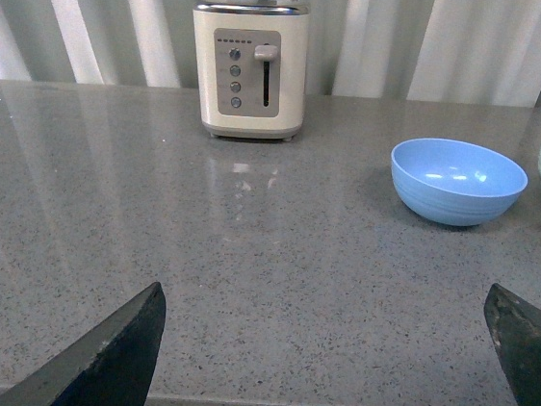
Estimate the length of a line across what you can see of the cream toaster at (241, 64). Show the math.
Actual size ~ 14.1 cm
Edge pixels: (198, 63), (306, 66)
Size in pixels = sqrt((306 - 198)**2 + (66 - 63)**2) = 108 px
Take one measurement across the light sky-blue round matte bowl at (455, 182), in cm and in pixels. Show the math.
Actual size ~ 12.4 cm
Edge pixels: (394, 182), (527, 182)
Size in pixels = 527 - 394 = 133 px
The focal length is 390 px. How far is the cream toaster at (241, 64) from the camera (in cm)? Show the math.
Distance from the camera = focal length * actual size / size in pixels = 390 * 14.1 / 108 = 50.9 cm
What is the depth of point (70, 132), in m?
0.578
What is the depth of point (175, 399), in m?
0.227
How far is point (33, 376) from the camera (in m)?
0.067
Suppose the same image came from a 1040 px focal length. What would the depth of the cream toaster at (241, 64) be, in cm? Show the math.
Distance from the camera = focal length * actual size / size in pixels = 1040 * 14.1 / 108 = 135.8 cm
